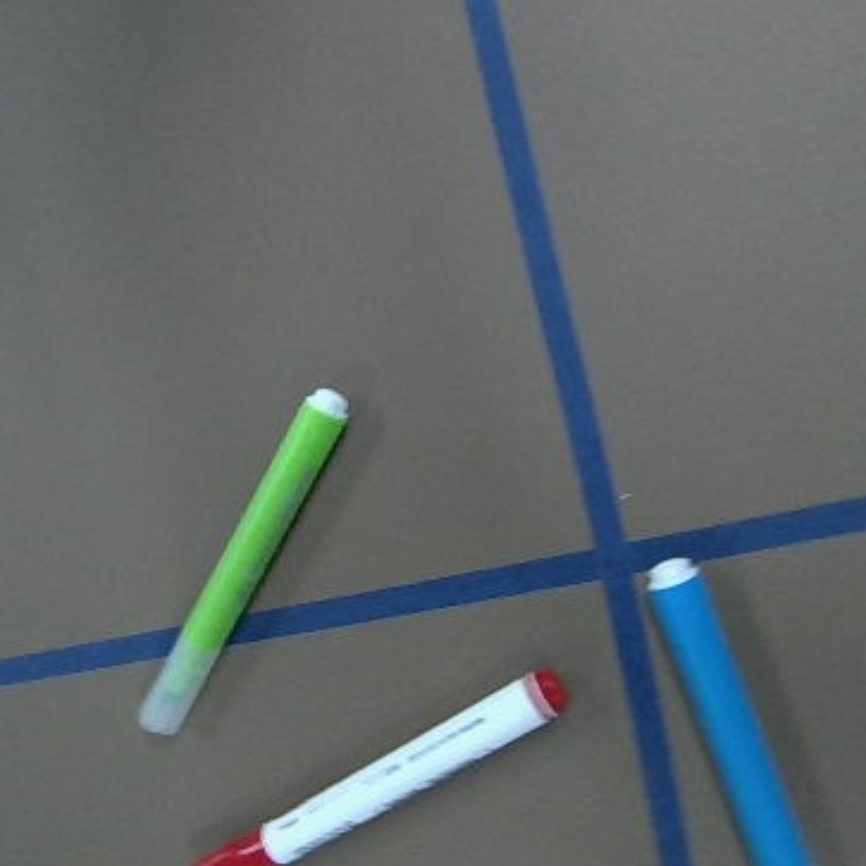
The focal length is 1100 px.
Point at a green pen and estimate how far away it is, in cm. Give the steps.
Pixel: (313, 435)
Edge pixels: (150, 732), (335, 392)
Size in the image = √((335 - 150)² + (732 - 392)²) = 387 px
Actual size ≈ 14.2 cm
Depth = focal length · actual size / size in the image = 1100 · 14.2 / 387 = 40.4 cm
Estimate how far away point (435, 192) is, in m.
0.366
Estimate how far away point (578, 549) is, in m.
0.354
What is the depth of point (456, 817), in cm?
36.7
